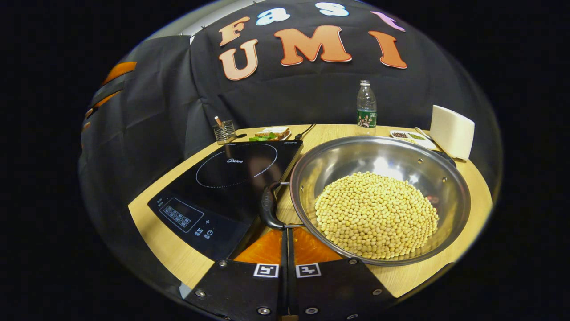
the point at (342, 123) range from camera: 66 centimeters
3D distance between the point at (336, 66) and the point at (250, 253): 78 centimeters
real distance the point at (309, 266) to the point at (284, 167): 20 centimeters
